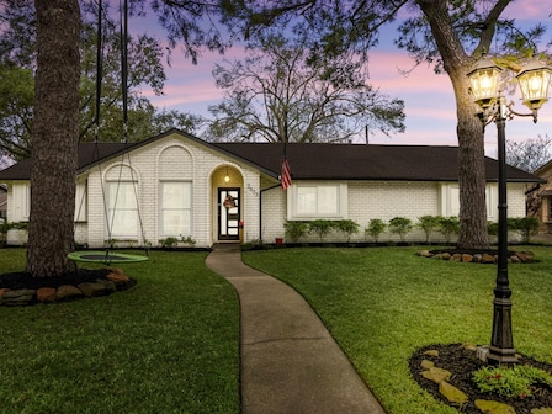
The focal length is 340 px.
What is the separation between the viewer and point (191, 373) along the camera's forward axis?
317cm

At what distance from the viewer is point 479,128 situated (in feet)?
33.7

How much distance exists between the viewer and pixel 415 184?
1505 cm

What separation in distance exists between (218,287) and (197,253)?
537cm

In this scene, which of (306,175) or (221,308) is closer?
(221,308)

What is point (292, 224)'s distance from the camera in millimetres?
13631

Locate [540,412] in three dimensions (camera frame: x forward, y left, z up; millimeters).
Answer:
(2721, -2032, -1588)

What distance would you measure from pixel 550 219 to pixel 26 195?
29.3 metres

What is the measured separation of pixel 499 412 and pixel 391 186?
12.9 m

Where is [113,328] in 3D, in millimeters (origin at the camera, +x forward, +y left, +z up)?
(4235, 2075, -1550)

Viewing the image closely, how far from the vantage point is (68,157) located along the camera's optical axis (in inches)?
231

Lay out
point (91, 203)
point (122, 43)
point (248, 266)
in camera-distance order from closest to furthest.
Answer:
point (122, 43), point (248, 266), point (91, 203)

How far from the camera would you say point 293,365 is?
11.4ft

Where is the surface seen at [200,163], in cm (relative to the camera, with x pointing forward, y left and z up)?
(1260, 285, 161)

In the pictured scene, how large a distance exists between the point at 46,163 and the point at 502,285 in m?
6.76

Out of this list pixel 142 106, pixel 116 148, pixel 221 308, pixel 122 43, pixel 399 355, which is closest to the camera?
pixel 399 355

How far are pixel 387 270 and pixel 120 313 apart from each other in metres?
6.07

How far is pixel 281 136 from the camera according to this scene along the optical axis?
1031 inches

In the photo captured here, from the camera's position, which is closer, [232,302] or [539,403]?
[539,403]

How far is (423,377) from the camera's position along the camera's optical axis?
10.6ft

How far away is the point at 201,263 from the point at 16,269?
4451mm

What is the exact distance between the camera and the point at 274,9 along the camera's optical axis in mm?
7881
